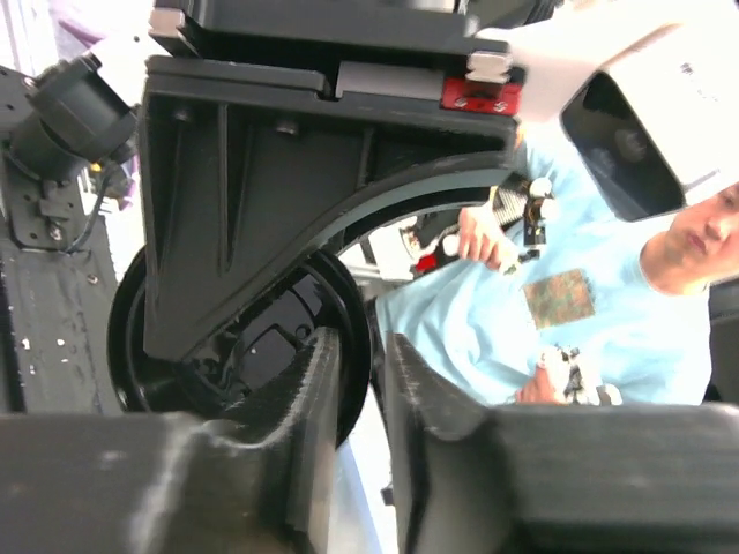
### Work out how far point (581, 436) is from the camera's viewpoint. [meters] A rough figure will do.
~0.03 m

### How far does point (286, 301) lie from the point of view of this shot? [meters] A rough figure will do.
~0.15 m

### Depth check: which is nearer the camera, point (426, 275) or point (116, 122)?
point (116, 122)

### Estimate the true distance between point (714, 96) and point (426, 275). [meters] A rough figure will do.
~1.06 m

### For this image, is point (635, 92) less than 0.06 m away from the camera?
no

